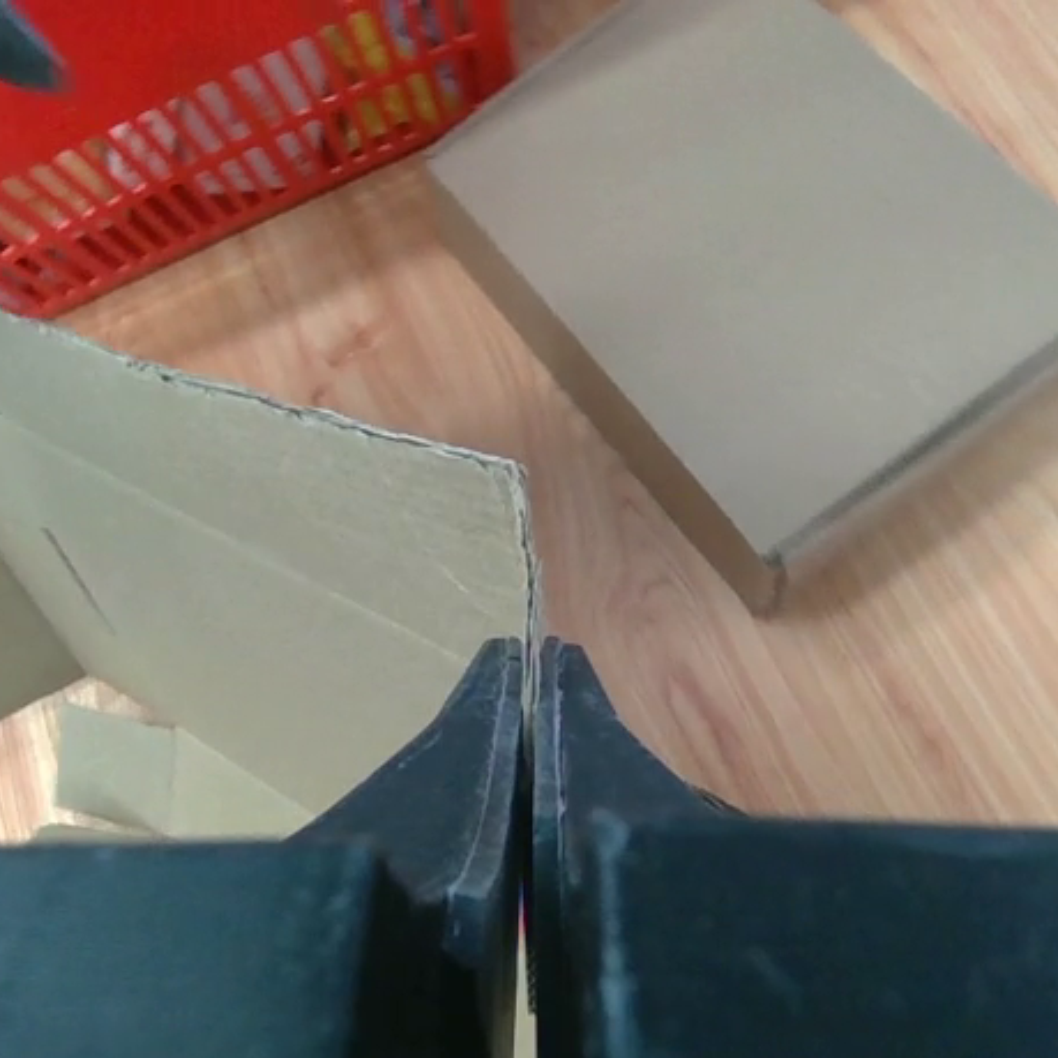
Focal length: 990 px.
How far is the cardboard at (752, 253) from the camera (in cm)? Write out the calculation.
Actual size ~ 19.7 cm
Endpoints: (574, 400), (933, 105)
Size in the image = sqrt((933 - 574)**2 + (400 - 105)**2) = 465 px
Depth = focal length * actual size / size in the image = 990 * 19.7 / 465 = 41.9 cm
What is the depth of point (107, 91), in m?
0.43
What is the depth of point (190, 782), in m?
0.43
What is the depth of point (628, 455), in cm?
45.8
